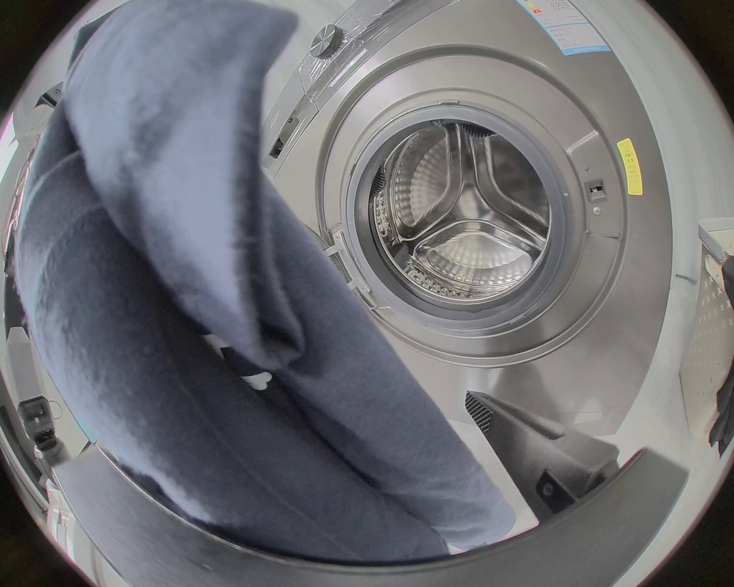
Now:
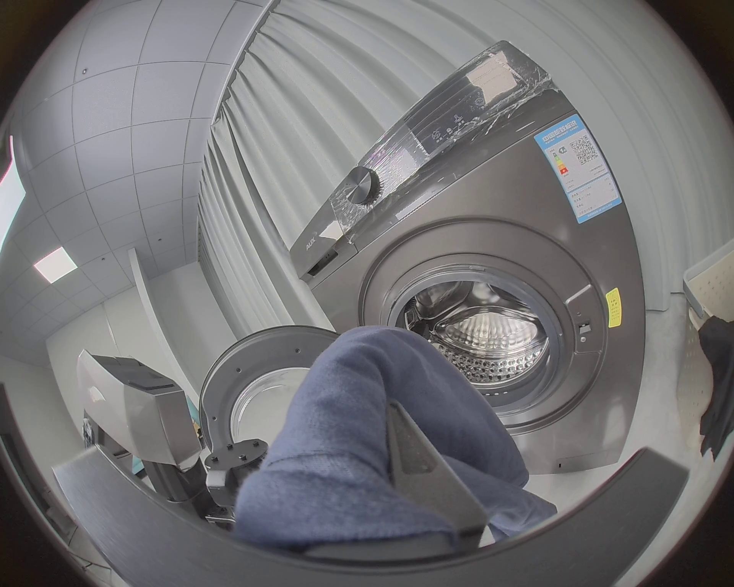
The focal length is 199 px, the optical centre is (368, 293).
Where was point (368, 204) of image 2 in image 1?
[331, 56]
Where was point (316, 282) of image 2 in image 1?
[278, 165]
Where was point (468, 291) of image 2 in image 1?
[455, 204]
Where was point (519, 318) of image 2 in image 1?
[513, 244]
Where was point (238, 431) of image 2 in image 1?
hidden
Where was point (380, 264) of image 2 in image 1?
[341, 122]
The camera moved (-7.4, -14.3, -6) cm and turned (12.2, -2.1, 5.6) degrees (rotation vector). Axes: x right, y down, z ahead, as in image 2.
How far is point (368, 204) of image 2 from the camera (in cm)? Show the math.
In image 1: (331, 56)
Lens distortion: too large to triangulate
Depth ≈ 29.1 cm
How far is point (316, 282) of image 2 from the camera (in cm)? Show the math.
In image 1: (278, 165)
Lens distortion: too large to triangulate
Depth ≈ 46.9 cm
